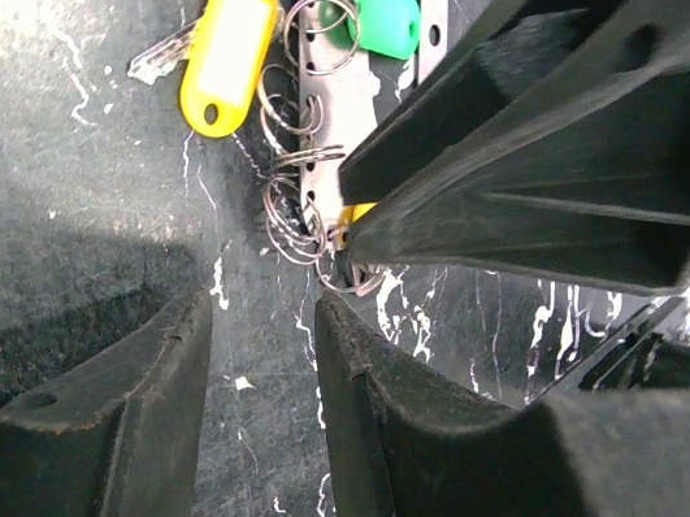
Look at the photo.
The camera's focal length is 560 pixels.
(1) In the camera's image, would moving the small yellow tag at column 235, row 29 straight to the left head it toward the green key at column 387, row 9?
Solution: no
(2) Suppose a bug flipped the camera feed horizontally. Would the small yellow tag at column 235, row 29 then show up to the right or left of the green key at column 387, row 9?
Solution: right
